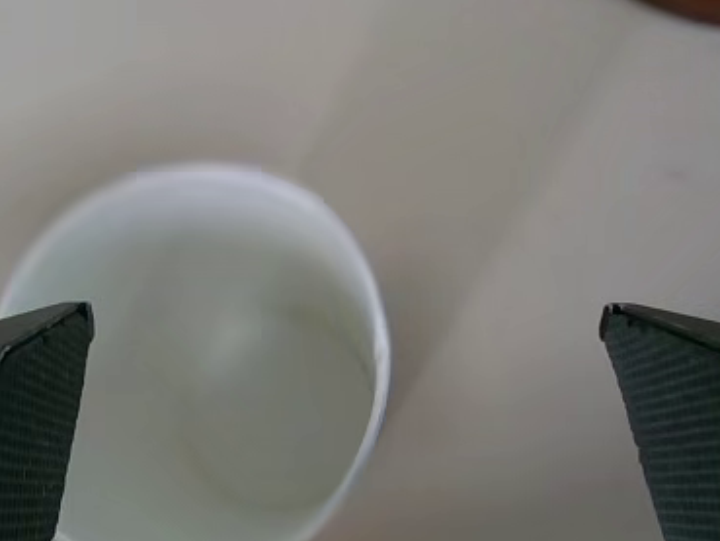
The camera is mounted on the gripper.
Give me the range from the camera to the surface at column 670, row 159.
0.226 m.
Say which is more distant from the camera: the surface at column 693, row 393 or the surface at column 256, row 147.
The surface at column 256, row 147.
What is the depth value of the surface at column 463, row 24?
0.241 m.
In the actual world, the surface at column 184, row 366 is how far from the surface at column 463, row 24?
0.133 m.
How far away does the surface at column 594, row 106 sit from the point where this was shot?
0.231 m.
Straight-line distance, the surface at column 693, row 393 to the surface at column 201, row 397?
0.151 m.
From where this photo was taken, how far away is the surface at column 201, row 397?
0.214 m.
